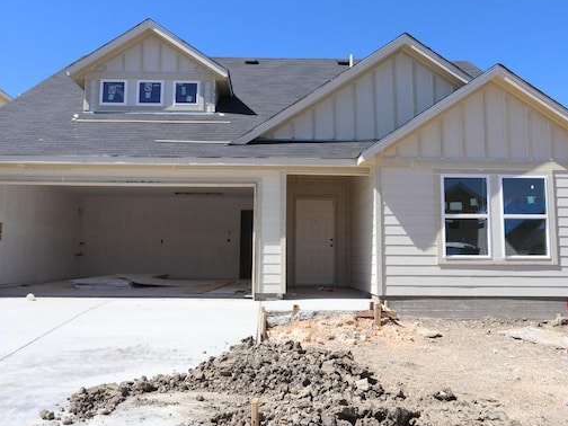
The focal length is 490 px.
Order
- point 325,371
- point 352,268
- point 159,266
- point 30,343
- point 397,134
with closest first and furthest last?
1. point 325,371
2. point 30,343
3. point 397,134
4. point 352,268
5. point 159,266

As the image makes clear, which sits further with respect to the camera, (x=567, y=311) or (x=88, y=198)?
(x=88, y=198)

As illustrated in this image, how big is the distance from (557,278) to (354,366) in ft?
18.0

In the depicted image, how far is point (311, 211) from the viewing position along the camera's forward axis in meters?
12.0

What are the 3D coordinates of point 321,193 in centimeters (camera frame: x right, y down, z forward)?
(93, -49, 1197)

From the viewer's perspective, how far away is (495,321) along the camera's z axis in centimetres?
846

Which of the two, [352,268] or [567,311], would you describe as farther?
[352,268]

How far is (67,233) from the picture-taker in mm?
14341

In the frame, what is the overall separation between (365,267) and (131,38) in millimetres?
7477

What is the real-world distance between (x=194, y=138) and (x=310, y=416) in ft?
24.6

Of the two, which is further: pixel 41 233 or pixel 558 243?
pixel 41 233

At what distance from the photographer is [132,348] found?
579 centimetres

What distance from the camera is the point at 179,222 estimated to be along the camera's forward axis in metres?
15.4

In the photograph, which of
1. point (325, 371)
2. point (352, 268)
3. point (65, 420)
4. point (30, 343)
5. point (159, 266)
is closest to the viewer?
point (65, 420)

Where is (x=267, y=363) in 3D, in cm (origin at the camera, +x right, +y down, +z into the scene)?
(-16, 152, 493)

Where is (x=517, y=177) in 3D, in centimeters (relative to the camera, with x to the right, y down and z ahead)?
(422, -64, 874)

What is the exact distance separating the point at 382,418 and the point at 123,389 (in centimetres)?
221

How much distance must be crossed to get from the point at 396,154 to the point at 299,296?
3.27 m

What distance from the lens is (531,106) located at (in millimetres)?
8816

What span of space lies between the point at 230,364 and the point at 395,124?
6.99m

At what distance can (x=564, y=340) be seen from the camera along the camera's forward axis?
7109mm

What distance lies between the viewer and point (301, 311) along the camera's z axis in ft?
25.6

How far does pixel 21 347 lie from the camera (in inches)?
227
